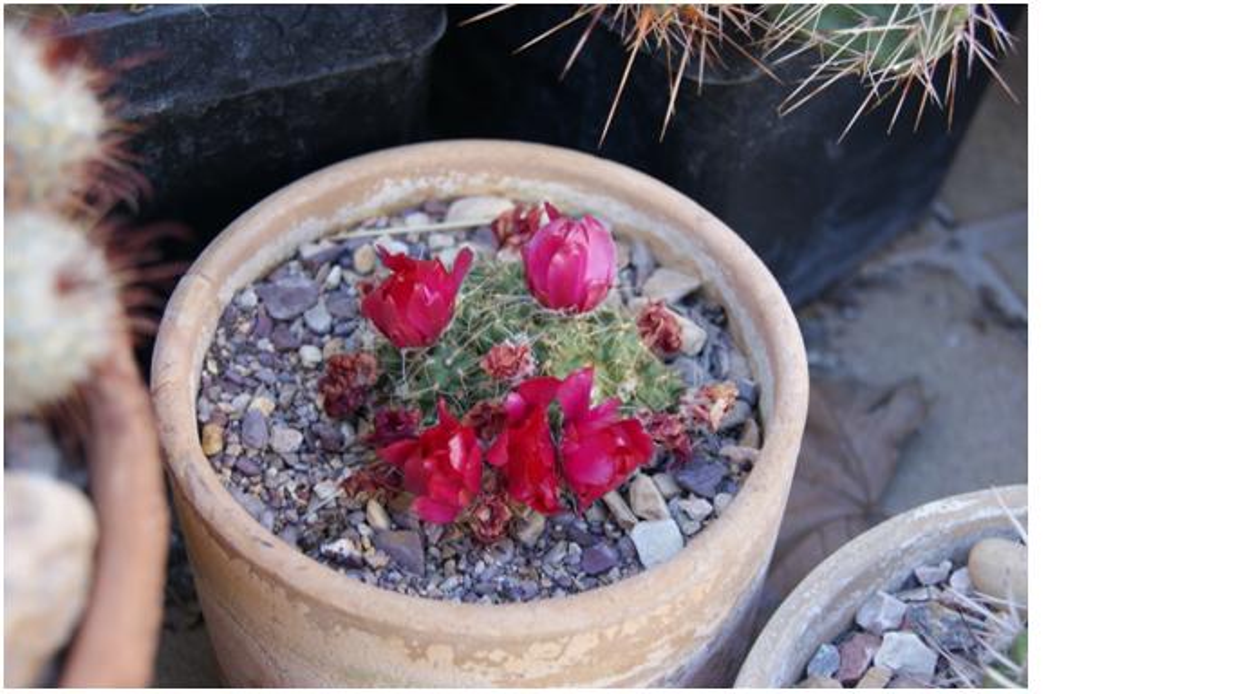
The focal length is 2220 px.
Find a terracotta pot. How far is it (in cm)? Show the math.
Pixel: (436, 635)
Edges: (176, 488), (799, 434)
Size in pixels = sqrt((799 - 176)**2 + (488 - 434)**2) = 625 px
Physical size ~ 18.9 cm
Depth = focal length * physical size / size in pixels = 2220 * 18.9 / 625 = 67.1 cm
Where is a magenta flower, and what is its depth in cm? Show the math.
Pixel: (414, 299)
Edges: (378, 329), (470, 250)
Size in pixels = sqrt((470 - 378)**2 + (329 - 250)**2) = 121 px
Physical size ~ 3.7 cm
Depth = focal length * physical size / size in pixels = 2220 * 3.7 / 121 = 67.9 cm
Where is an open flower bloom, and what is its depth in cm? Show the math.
Pixel: (597, 441)
Edges: (577, 371), (611, 488)
Size in pixels = sqrt((611 - 577)**2 + (488 - 371)**2) = 122 px
Physical size ~ 3.7 cm
Depth = focal length * physical size / size in pixels = 2220 * 3.7 / 122 = 67.3 cm
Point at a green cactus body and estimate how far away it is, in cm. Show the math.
Pixel: (546, 337)
Edges: (387, 344), (676, 373)
Size in pixels = sqrt((676 - 387)**2 + (373 - 344)**2) = 290 px
Physical size ~ 9.2 cm
Depth = focal length * physical size / size in pixels = 2220 * 9.2 / 290 = 70.4 cm
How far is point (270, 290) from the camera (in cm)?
74.3
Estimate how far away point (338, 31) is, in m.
0.786
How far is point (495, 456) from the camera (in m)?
0.661
